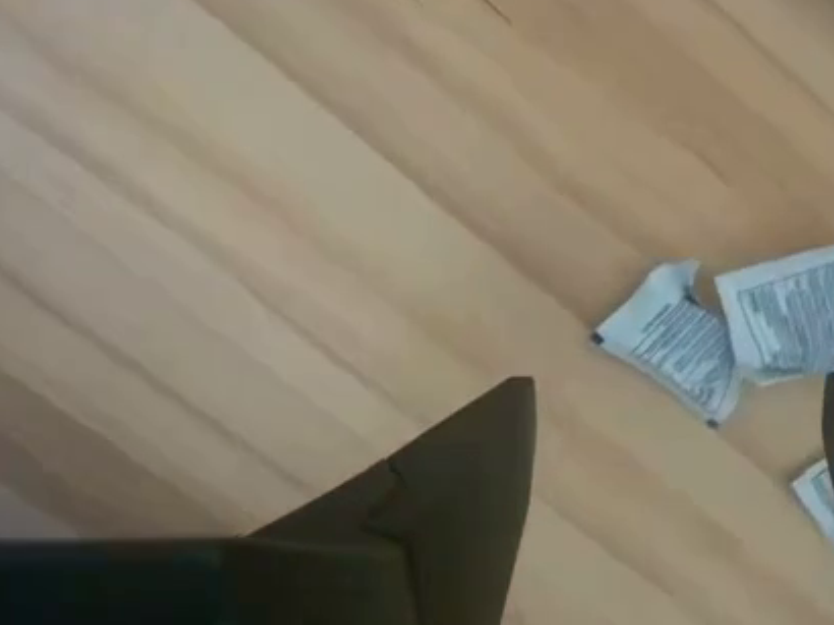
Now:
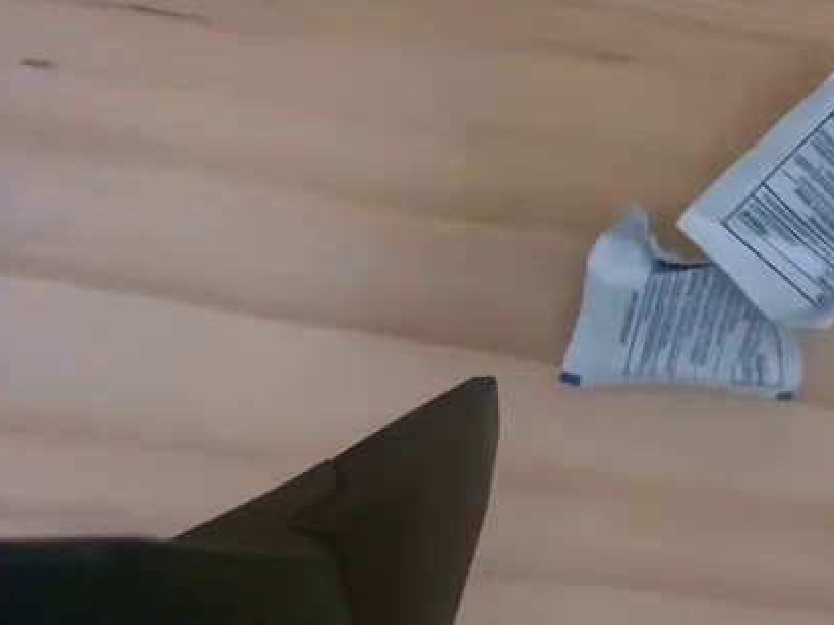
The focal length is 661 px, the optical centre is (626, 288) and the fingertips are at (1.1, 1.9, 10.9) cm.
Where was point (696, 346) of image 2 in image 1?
[682, 358]
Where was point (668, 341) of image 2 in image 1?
[669, 345]
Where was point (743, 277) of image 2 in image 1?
[735, 330]
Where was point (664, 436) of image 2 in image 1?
[627, 410]
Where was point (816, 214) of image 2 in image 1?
[790, 317]
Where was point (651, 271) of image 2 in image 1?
[682, 299]
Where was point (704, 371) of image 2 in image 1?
[678, 377]
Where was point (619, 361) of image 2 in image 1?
[633, 342]
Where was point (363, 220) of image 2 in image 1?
[526, 175]
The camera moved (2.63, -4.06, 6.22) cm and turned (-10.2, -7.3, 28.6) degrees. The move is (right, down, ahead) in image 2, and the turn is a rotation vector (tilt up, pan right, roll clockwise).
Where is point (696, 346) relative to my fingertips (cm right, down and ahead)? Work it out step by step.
In image 1: (682, 358)
Lens distortion: small
Without the rotation = (682, 358) rotated by (10.2, 7.3, -28.6) degrees = (763, 188)
Parallax in y = 188 - 346 = -158 px
Pixels from centre = 188 - 288 = -100 px
Depth = (focal length * move down - pixels from centre * move ahead) / parallax = (661 * (-4.06) - (-100) * 6.22) / (-158) = (-2683.66 - (-622)) / (-158) = -2061.66 / (-158) = 13.0 cm
Right of the camera = (x - centre x) * depth / focal length = (696 - 626) * 13.0 / 661 = 1.4 cm
Down from the camera = (y - centre y) * depth / focal length = (346 - 288) * 13.0 / 661 = 1.1 cm
From the fingertips = (right, down, depth) - fingertips = (1.4, 1.1, 13.0) - (1.1, 1.9, 10.9) = (0.3, -0.8, 2.1) cm
Between the fingers? no
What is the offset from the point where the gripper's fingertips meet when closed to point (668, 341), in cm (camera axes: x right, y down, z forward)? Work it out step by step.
In image 1: (669, 345)
Lens distortion: small
Without the rotation = (669, 345) rotated by (10.2, 7.3, -28.6) degrees = (745, 182)
Parallax in y = 182 - 341 = -159 px
Pixels from centre = 182 - 288 = -106 px
Depth = (focal length * move down - pixels from centre * move ahead) / parallax = (661 * (-4.06) - (-106) * 6.22) / (-159) = (-2683.66 - (-659.32)) / (-159) = -2024.34 / (-159) = 12.7 cm
Right of the camera = (x - centre x) * depth / focal length = (668 - 626) * 12.7 / 661 = 0.8 cm
Down from the camera = (y - centre y) * depth / focal length = (341 - 288) * 12.7 / 661 = 1.0 cm
From the fingertips = (right, down, depth) - fingertips = (0.8, 1.0, 12.7) - (1.1, 1.9, 10.9) = (-0.3, -0.9, 1.8) cm
Between the fingers? no
